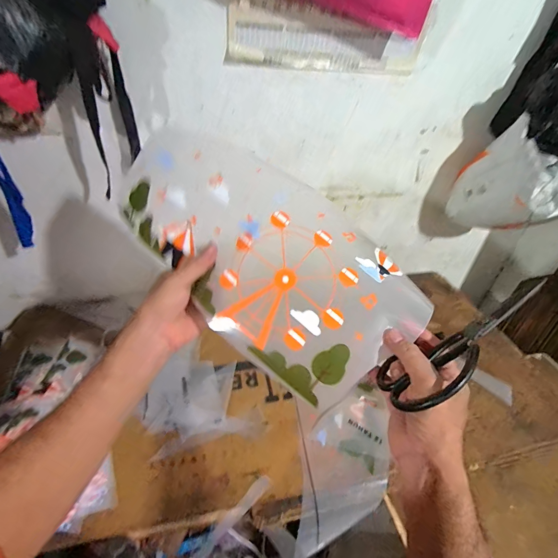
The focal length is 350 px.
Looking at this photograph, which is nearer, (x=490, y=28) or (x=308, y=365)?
(x=308, y=365)

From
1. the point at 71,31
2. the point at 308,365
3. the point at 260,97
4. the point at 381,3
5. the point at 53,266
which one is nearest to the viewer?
the point at 308,365

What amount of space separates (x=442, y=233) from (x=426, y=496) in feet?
3.40

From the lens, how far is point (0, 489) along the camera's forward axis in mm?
303

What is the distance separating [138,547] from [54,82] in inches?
45.73

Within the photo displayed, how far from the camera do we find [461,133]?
0.95 meters

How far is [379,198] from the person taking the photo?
103.1 cm

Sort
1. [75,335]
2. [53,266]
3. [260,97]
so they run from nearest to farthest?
1. [260,97]
2. [75,335]
3. [53,266]

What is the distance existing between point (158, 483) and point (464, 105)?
111.5 cm

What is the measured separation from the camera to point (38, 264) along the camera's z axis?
0.96 m

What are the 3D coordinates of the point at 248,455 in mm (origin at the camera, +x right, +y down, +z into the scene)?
(-62, 351, 695)

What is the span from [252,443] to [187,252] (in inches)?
18.37

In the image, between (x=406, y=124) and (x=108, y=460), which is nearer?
(x=108, y=460)

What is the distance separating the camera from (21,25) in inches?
20.53

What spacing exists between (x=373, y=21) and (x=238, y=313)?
2.116ft

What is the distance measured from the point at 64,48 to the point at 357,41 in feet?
1.84

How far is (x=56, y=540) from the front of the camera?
1.905 ft

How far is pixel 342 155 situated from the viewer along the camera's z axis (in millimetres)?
908

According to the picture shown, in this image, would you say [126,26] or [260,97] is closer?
[126,26]

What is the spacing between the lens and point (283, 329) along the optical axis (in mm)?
372

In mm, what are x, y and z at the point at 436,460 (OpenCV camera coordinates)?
(134, 154, 296)

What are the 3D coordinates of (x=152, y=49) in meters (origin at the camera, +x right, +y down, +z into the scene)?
(-0.240, -0.437, 0.663)

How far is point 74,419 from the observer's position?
343 millimetres
